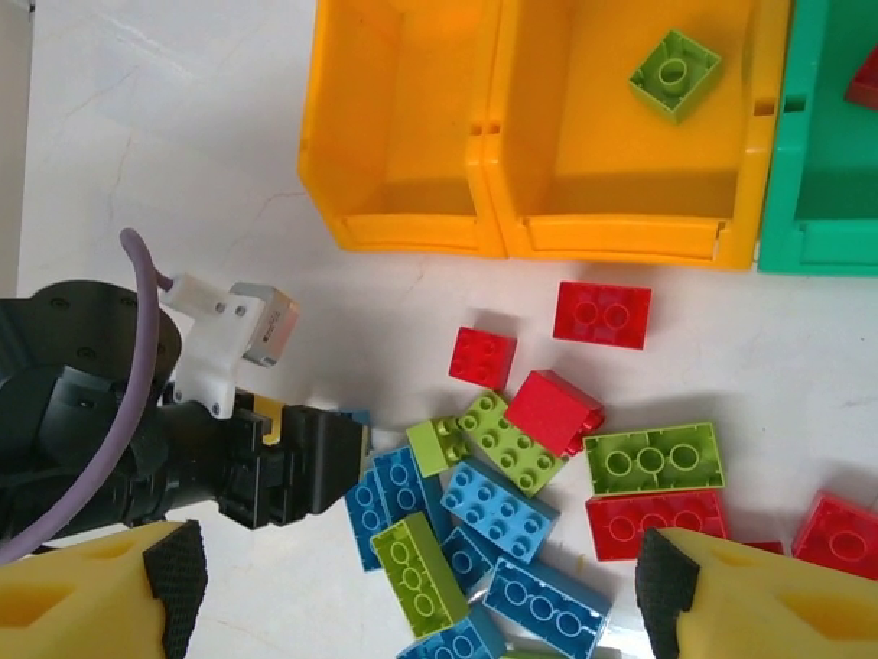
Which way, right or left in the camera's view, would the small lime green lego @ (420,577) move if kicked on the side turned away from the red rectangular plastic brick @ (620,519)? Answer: right
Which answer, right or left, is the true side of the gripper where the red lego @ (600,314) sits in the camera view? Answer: right
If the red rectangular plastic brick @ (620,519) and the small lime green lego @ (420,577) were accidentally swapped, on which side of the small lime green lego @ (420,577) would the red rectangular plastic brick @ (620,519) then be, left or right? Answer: left
